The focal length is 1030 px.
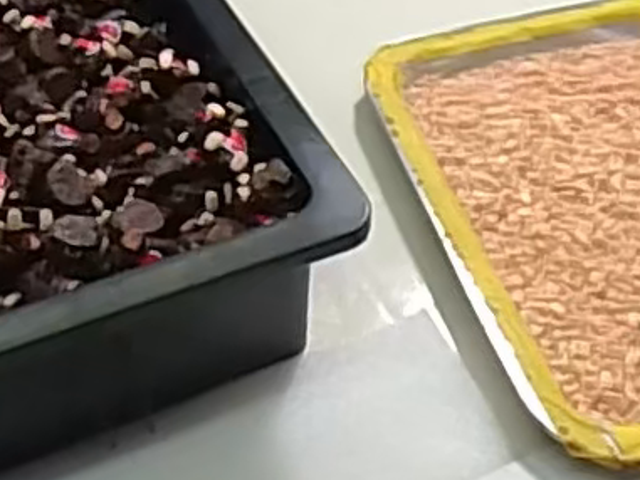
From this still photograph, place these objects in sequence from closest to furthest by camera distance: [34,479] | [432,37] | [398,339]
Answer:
[34,479]
[398,339]
[432,37]

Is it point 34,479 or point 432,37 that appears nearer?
point 34,479

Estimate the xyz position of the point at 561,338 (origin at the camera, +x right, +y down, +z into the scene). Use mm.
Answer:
(98, 40, 419)

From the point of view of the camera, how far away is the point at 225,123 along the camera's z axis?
0.396 meters

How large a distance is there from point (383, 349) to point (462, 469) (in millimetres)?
59

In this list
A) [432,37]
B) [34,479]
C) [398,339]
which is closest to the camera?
[34,479]

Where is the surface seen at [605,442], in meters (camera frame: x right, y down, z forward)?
(0.103, 0.073, 0.376)

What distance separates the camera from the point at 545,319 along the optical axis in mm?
424

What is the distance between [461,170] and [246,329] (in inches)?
5.70

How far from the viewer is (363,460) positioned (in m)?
0.387

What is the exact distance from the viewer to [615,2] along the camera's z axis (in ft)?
1.836

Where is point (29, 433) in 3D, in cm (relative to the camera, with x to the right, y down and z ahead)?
(-10.7, 7.1, 37.7)

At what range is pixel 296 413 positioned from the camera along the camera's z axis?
1.307 feet

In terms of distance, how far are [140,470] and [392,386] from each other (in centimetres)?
10.3

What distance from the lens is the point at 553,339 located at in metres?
0.419

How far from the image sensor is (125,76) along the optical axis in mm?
450

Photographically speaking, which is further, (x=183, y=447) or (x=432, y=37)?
(x=432, y=37)

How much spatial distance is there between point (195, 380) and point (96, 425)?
41mm

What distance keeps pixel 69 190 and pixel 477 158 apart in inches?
7.78

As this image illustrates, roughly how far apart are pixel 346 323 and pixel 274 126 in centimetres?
9.1

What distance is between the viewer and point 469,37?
0.545 meters

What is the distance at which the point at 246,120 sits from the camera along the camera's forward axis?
0.398m
